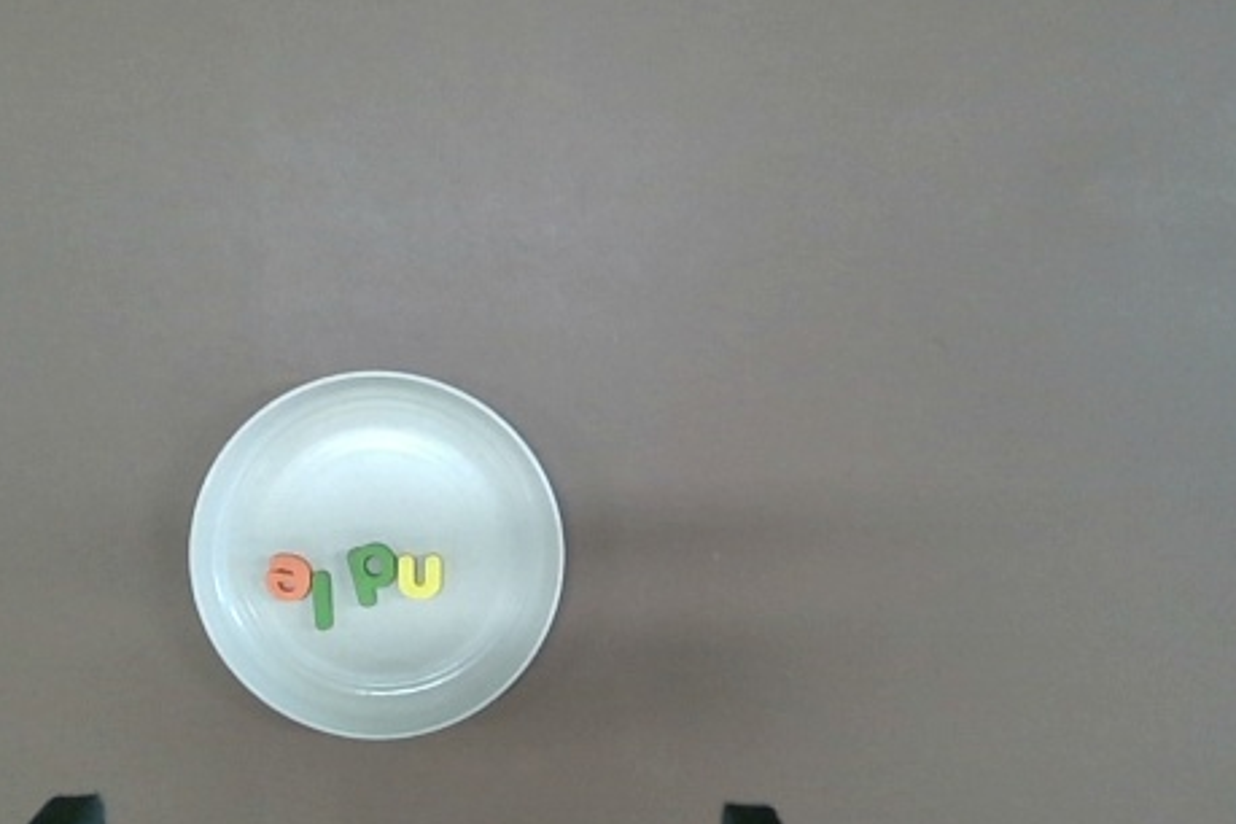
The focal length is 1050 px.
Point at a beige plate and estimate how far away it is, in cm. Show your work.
Position in the image: (381, 472)
Edges: (189, 556), (564, 556)
Apparent size = 564 - 189 = 375 px
Real size ≈ 19.9 cm
Depth = focal length × real size / apparent size = 1050 × 19.9 / 375 = 55.7 cm
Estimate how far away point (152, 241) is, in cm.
56.1
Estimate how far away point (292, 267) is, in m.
0.563
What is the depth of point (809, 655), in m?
0.584
